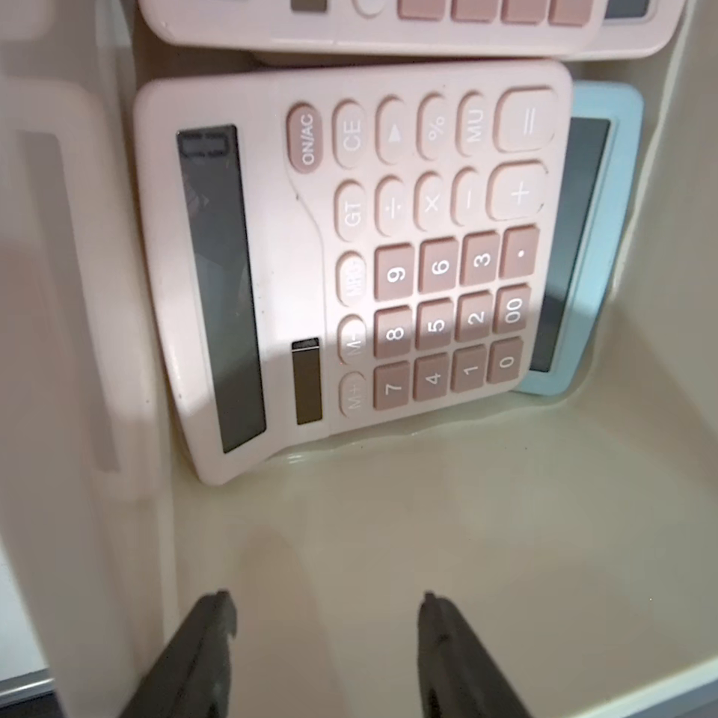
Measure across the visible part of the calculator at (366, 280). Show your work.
True size ≈ 11.8 cm
Opposite edges: (349, 67), (379, 423)
Size in pixels = √((379 - 349)² + (423 - 67)²) = 357 px
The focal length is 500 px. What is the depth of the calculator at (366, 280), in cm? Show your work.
Distance from the camera = focal length × true size / size in pixels = 500 × 11.8 / 357 = 16.5 cm
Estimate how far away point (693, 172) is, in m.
0.175
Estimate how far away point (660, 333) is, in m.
0.196
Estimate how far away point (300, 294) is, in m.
0.165
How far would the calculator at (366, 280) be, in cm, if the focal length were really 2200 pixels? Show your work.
Distance from the camera = focal length × true size / size in pixels = 2200 × 11.8 / 357 = 72.7 cm
